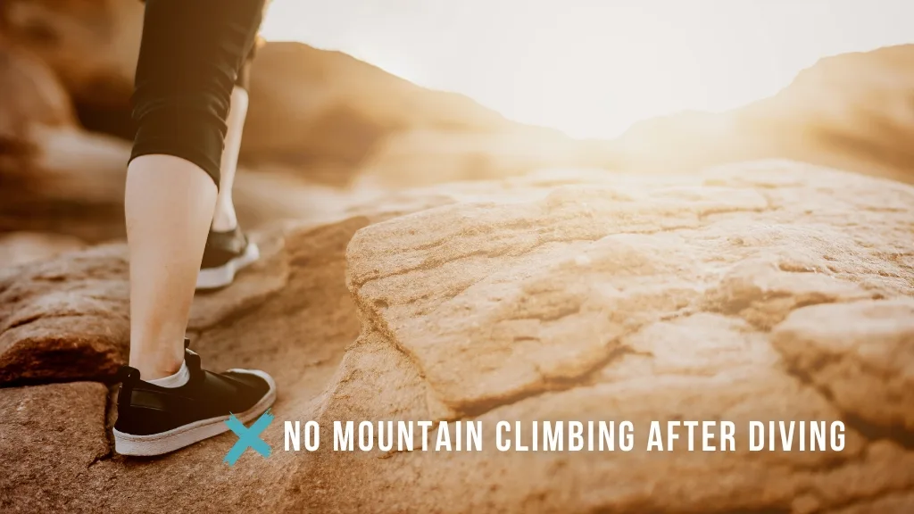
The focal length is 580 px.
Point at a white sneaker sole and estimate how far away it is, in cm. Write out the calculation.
Position in the image: (193, 428)
Endpoints: (121, 453), (275, 395)
Size in the image = sqrt((275 - 121)**2 + (453 - 395)**2) = 165 px
Actual size ~ 21.1 cm
Depth = focal length * actual size / size in the image = 580 * 21.1 / 165 = 74.2 cm
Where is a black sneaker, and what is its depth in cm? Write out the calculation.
Position in the image: (186, 408)
Endpoints: (114, 426), (275, 384)
Size in the image = sqrt((275 - 114)**2 + (426 - 384)**2) = 166 px
Actual size ~ 21.4 cm
Depth = focal length * actual size / size in the image = 580 * 21.4 / 166 = 74.8 cm
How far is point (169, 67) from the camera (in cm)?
66.2
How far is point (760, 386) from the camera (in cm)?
58.8
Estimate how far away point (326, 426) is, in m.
0.70
